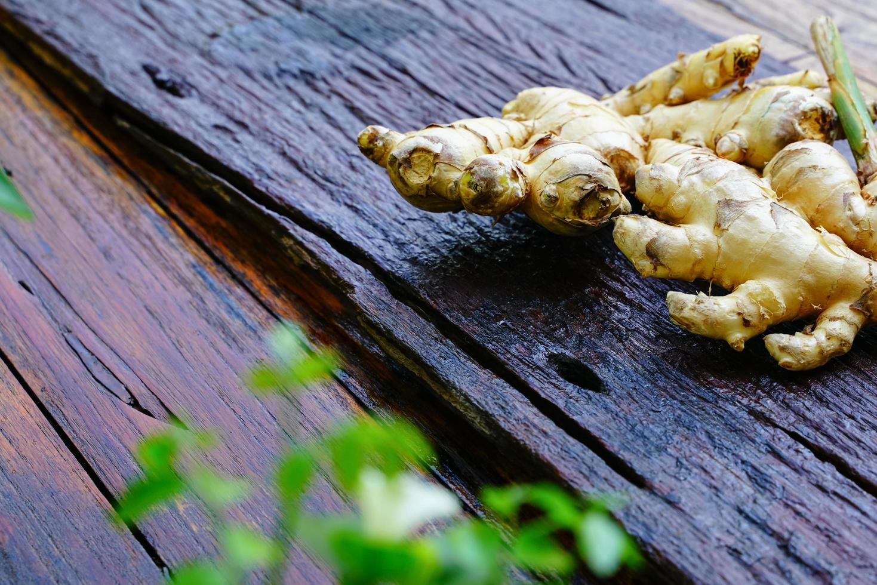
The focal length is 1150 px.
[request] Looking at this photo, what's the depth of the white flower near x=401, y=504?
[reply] 0.236 m
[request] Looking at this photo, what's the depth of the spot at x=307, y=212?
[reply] 0.490 m
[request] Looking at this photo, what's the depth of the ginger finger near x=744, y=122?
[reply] 0.457 m
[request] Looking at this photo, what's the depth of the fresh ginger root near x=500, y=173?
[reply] 0.405 m
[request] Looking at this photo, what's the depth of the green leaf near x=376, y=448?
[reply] 0.257 m
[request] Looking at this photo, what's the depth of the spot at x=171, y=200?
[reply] 0.533 m
